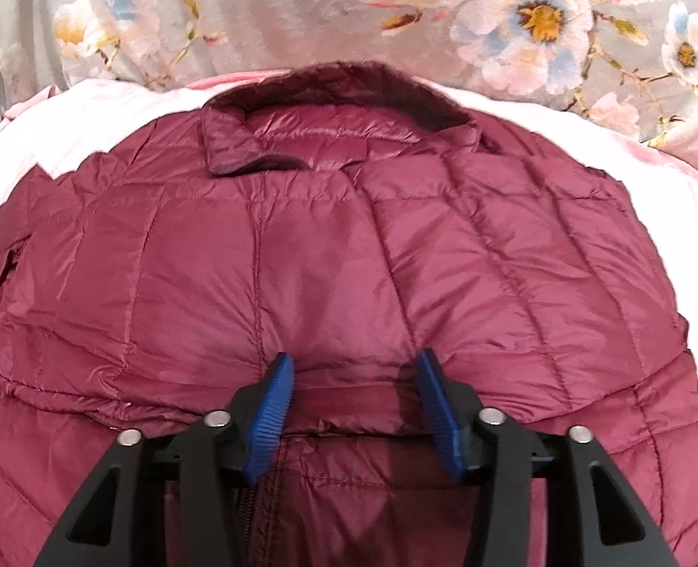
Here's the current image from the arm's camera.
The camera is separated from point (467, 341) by 12.3 cm.
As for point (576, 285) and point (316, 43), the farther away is point (316, 43).
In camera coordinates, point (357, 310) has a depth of 13.1 cm.
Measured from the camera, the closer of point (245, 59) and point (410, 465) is point (410, 465).
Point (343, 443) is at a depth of 9.5 cm.
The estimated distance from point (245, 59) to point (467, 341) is 45.8 cm.
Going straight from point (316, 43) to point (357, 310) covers 38.4 cm.
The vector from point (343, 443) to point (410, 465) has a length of 2.3 cm.
